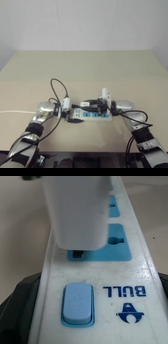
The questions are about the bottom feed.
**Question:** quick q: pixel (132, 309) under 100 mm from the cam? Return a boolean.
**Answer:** True

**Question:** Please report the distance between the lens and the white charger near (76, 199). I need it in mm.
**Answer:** 63

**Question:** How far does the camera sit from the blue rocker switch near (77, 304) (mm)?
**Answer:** 70

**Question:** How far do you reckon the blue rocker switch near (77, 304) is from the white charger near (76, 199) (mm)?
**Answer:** 39

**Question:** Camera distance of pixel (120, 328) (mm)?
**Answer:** 67

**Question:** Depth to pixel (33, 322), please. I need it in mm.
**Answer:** 68

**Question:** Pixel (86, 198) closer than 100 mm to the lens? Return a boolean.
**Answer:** True

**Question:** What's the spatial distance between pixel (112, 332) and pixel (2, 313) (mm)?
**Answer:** 41

